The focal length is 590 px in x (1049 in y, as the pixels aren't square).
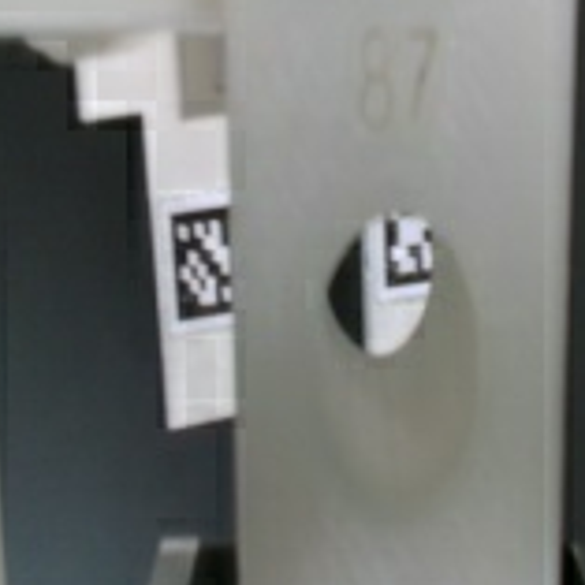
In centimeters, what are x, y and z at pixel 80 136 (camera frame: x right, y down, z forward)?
(-7.3, -3.1, 21.1)

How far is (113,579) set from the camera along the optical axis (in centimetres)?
23.4

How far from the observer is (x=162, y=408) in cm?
22.4

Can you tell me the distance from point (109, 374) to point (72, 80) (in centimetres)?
6.0

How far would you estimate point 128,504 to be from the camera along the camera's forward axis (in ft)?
0.755

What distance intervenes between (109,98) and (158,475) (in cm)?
10.6

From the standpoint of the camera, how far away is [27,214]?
0.706ft

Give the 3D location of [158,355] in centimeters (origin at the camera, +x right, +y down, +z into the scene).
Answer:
(-4.9, 1.3, 22.2)

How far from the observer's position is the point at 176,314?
0.191 metres

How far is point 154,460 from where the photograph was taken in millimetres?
227

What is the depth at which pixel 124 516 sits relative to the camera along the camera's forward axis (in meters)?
0.231

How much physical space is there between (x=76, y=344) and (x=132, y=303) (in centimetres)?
2.2

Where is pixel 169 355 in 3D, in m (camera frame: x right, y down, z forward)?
(-0.039, 0.011, 0.192)

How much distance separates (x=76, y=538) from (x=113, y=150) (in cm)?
8.5

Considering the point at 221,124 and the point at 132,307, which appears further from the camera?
the point at 132,307

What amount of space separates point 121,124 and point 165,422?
0.063 meters

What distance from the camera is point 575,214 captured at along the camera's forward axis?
0.206 meters

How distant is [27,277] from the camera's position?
0.219 metres

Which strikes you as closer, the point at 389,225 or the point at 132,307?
the point at 389,225

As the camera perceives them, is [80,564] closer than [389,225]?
No
